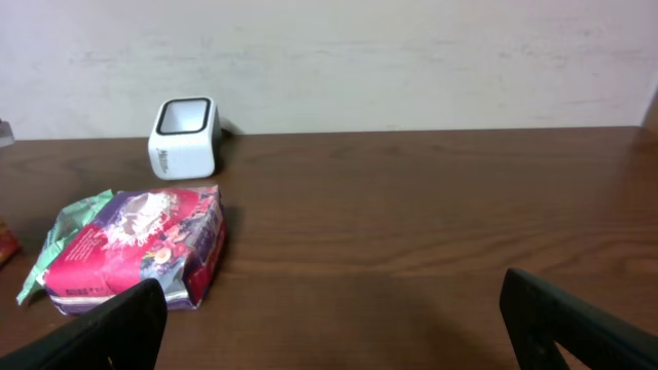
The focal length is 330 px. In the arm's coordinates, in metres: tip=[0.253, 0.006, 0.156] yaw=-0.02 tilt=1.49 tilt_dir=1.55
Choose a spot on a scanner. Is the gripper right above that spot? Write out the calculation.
Scanner: pixel (186, 135)
Spot straight below the gripper: below the image
Offset right in the image ≈ -0.198 m
Offset up in the image ≈ 0.369 m
Image right, in the arm's axes = (cos(yaw), sin(yaw)) = (cos(-0.02), sin(-0.02)) = (1.000, -0.020)
Image up, in the arm's axes = (-sin(yaw), cos(yaw)) = (0.020, 1.000)
Move = offset right × image right + offset up × image up = -0.198 × (1.000, -0.020) + 0.369 × (0.020, 1.000) = (-0.191, 0.373) m
New position = tip + move = (0.253, 0.006) + (-0.191, 0.373) = (0.062, 0.379) m
Length of the move = √((-0.191)² + 0.373²) = 0.419 m
Lined up (within 0.02 m)? 0.419 ≥ 0.02, so no
